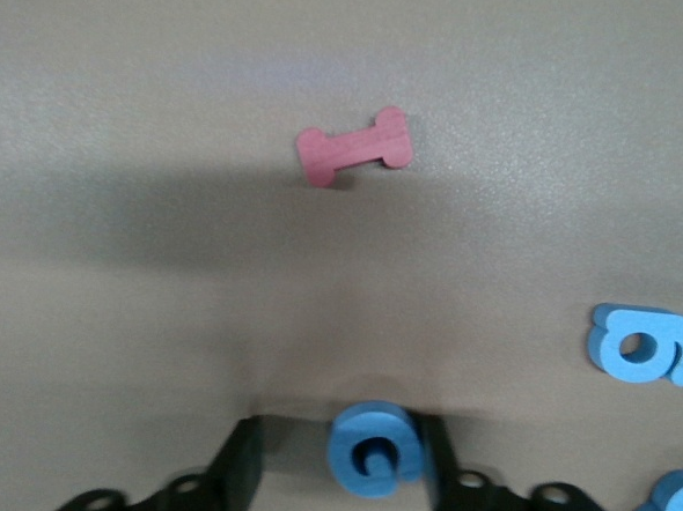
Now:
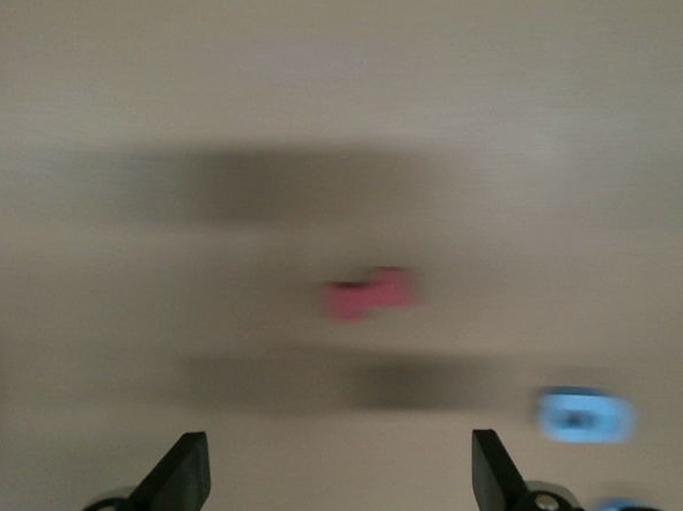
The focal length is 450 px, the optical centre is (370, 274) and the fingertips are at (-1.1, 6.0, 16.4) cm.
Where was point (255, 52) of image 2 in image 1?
out of view
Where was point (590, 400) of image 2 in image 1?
[645, 318]
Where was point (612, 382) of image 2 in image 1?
[672, 294]
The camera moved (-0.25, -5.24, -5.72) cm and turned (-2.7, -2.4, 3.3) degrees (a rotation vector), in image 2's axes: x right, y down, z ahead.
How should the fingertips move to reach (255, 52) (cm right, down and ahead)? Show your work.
In image 1: out of view, so can't triangulate
Depth ≈ 17.4 cm
Right of the camera = (x - centre x) × depth / focal length = (255 - 370) × 17.4 / 450 = -4.4 cm
Down from the camera = (y - centre y) × depth / focal length = (52 - 274) × 17.4 / 450 = -8.6 cm
Offset = (right, down, depth) - fingertips = (-4.4, -8.6, 17.4) - (-1.1, 6.0, 16.4) = (-3.3, -14.6, 1.0) cm
Between the fingers? no
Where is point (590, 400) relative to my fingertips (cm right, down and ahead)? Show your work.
In image 1: (645, 318)
Lens distortion: small
Corrected for the turn = (645, 318) rotated by (2.7, 2.4, -3.3) degrees = (672, 281)
Parallax in y = 281 - 400 = -119 px
Pixels from centre = 281 - 274 = 7 px
Depth = (focal length × move down - pixels from centre × move ahead) / parallax = (450 × (-5.24) - 7 × (-5.72)) / (-119) = (-2358 - (-40.04)) / (-119) = -2317.96 / (-119) = 19.5 cm
Right of the camera = (x - centre x) × depth / focal length = (590 - 370) × 19.5 / 450 = 9.5 cm
Down from the camera = (y - centre y) × depth / focal length = (400 - 274) × 19.5 / 450 = 5.5 cm
Offset = (right, down, depth) - fingertips = (9.5, 5.5, 19.5) - (-1.1, 6.0, 16.4) = (10.6, -0.5, 3.1) cm
Between the fingers? no
